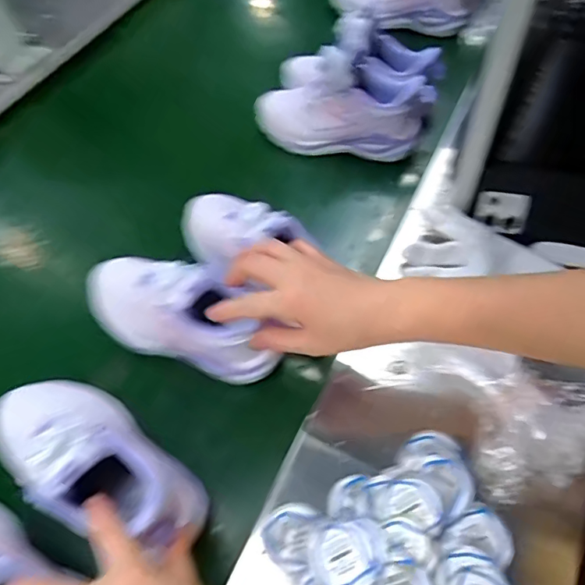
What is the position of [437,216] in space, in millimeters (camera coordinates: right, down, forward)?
(159, -83, 536)

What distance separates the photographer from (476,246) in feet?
1.635

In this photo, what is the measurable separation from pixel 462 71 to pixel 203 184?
502 millimetres

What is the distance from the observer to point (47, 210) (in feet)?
2.236

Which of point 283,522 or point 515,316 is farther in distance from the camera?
point 283,522

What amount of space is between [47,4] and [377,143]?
600 mm

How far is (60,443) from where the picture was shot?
0.367 metres

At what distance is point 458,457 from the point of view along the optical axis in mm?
399

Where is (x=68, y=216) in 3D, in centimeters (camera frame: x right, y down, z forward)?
(-29.5, -10.1, 68.8)

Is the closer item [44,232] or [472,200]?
[472,200]

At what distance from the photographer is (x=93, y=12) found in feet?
2.694

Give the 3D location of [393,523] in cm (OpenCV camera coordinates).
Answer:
(7.8, 17.7, 38.0)

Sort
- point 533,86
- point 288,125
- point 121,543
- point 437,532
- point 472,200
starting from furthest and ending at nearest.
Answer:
point 288,125
point 472,200
point 533,86
point 437,532
point 121,543

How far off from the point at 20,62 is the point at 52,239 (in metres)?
0.271

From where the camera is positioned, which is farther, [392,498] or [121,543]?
[392,498]

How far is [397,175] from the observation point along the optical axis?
65.7cm

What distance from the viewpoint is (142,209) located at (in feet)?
2.280

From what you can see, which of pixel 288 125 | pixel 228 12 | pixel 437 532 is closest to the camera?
pixel 437 532

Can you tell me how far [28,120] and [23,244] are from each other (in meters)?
0.166

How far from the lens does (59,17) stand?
31.78 inches

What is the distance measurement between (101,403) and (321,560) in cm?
23.9

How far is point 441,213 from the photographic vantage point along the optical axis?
534 millimetres

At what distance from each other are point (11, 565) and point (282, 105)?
0.540 m
